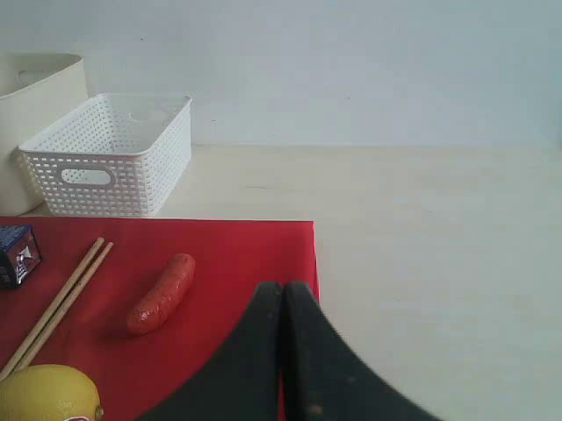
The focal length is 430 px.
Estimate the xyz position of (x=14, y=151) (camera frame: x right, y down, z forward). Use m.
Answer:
(-0.292, -0.047, 0.481)

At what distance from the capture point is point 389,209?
1.753ft

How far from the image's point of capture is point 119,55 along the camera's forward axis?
640 millimetres

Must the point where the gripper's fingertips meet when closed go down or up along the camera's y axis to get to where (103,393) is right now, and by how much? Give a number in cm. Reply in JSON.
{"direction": "down", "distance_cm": 10.9}

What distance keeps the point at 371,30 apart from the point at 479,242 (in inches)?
12.75

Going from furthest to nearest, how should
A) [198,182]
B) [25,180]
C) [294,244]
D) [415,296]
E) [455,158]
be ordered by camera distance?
[455,158] → [198,182] → [25,180] → [294,244] → [415,296]

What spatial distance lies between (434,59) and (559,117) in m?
0.220

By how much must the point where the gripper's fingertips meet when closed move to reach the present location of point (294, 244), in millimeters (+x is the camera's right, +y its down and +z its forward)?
(14, 19, 330)

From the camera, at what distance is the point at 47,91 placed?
1.705 ft

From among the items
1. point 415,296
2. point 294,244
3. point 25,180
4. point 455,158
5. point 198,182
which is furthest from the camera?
point 455,158

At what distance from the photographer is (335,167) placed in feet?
2.081

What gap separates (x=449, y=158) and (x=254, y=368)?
2.123 ft

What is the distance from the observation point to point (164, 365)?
330mm

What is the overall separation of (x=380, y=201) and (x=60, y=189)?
1.256 feet

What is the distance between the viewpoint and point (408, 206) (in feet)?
1.765

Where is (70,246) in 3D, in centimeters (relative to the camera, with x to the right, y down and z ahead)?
(-21.6, 5.5, 45.3)

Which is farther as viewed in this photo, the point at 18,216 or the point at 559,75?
the point at 559,75

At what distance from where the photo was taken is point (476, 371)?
0.332 metres

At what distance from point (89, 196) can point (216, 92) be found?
0.258 m

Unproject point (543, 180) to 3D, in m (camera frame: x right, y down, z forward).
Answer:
(0.362, -0.018, 0.600)

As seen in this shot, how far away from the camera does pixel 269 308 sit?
0.098 m

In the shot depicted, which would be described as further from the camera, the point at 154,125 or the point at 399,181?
the point at 154,125

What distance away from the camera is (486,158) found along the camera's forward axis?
661 mm

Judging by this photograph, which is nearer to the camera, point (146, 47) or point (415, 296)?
point (415, 296)

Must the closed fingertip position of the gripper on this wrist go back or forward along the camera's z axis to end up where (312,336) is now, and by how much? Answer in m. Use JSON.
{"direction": "back", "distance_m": 0.033}

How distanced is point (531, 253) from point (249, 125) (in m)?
0.424

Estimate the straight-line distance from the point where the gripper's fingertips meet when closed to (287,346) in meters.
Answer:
0.025
